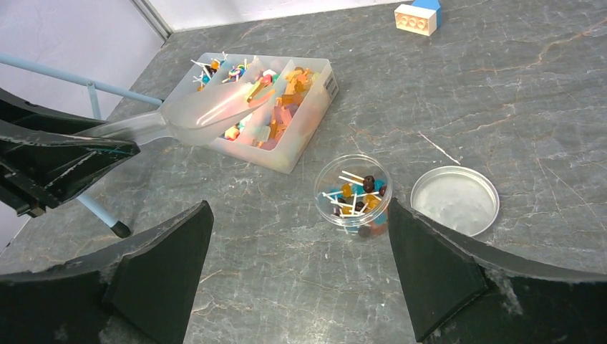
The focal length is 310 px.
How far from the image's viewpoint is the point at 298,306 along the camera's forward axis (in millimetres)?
335

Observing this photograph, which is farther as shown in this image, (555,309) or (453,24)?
(453,24)

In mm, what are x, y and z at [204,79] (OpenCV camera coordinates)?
(-186, -179, 588)

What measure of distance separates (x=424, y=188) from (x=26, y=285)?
0.35 meters

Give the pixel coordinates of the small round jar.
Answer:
(318, 188)

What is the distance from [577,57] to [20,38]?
958 mm

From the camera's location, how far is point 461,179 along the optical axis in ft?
1.12

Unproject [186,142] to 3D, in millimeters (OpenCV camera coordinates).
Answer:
(-118, -32, 315)

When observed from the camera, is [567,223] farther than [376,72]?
No

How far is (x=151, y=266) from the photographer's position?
8.9cm

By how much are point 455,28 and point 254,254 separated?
444 millimetres

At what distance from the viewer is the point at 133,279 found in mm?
80

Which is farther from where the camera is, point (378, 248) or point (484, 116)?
point (484, 116)

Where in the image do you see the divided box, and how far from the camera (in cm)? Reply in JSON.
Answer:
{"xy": [309, 132], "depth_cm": 44.8}

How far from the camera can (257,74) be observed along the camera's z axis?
0.53 meters

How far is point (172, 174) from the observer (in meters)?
0.53

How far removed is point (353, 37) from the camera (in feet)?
1.79

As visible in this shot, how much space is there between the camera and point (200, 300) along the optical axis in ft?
1.25

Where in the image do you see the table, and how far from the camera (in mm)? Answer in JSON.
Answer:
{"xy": [515, 115], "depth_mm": 360}

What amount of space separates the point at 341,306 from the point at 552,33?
1.437 feet
